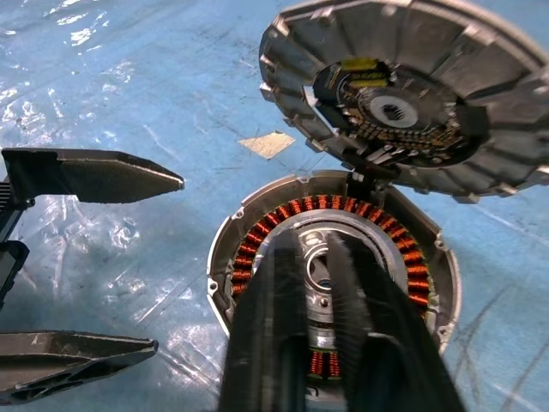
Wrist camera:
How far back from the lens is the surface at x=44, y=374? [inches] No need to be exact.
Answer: Roughly 4 inches from the viewpoint.
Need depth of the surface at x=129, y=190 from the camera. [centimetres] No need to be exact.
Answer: The camera is 16 centimetres from the surface at x=129, y=190.
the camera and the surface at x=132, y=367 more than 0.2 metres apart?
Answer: Nope
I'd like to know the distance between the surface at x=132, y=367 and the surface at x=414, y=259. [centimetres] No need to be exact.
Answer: roughly 13 centimetres
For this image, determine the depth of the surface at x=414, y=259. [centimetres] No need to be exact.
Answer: That's 13 centimetres.
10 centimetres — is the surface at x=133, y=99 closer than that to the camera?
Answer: Nope
